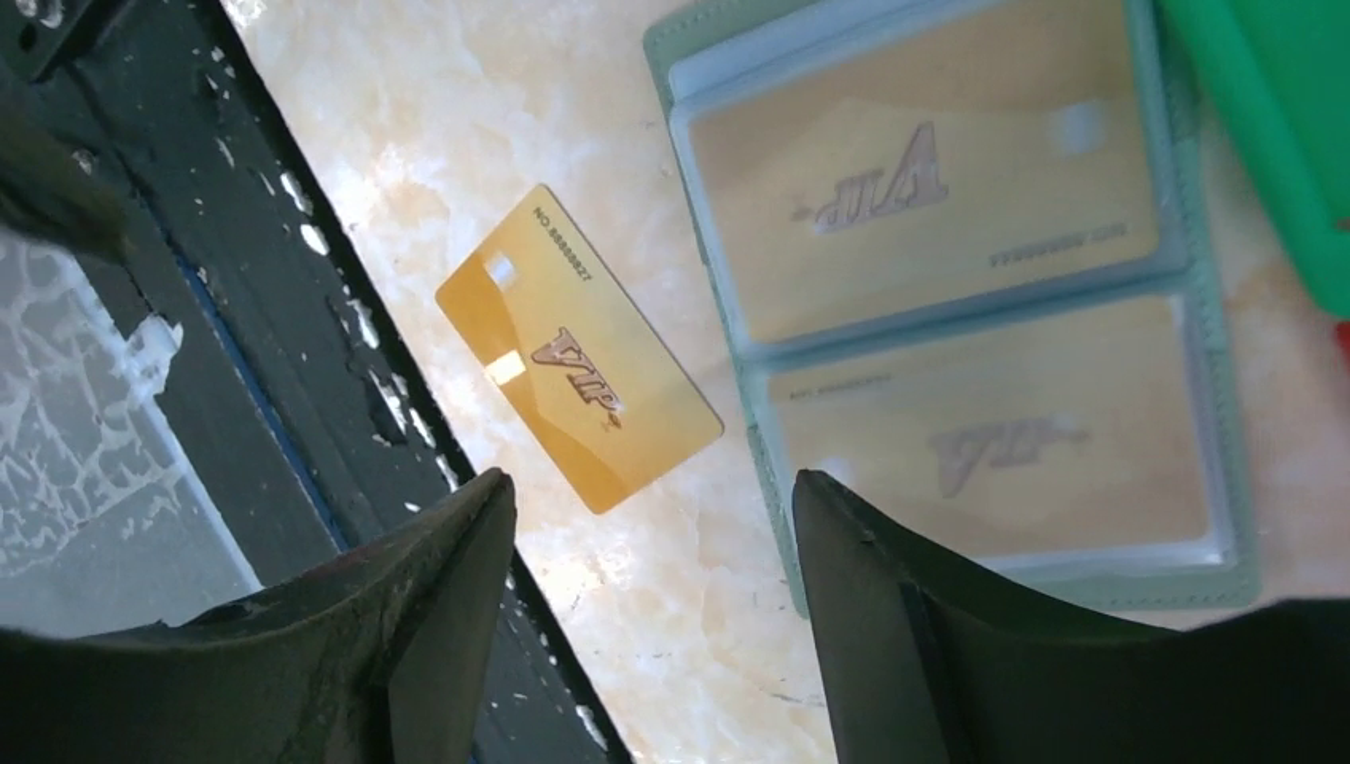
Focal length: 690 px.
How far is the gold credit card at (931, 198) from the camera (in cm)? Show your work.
True size ≈ 5.5 cm
Edges: (895, 43), (955, 299)
Size in pixels = sqrt((955 - 895)^2 + (299 - 43)^2) = 263 px
Distance = focal length * true size / size in pixels = 690 * 5.5 / 263 = 14.4 cm
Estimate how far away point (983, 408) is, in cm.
15.7
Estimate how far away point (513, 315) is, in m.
0.205
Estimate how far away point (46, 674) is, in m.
0.039
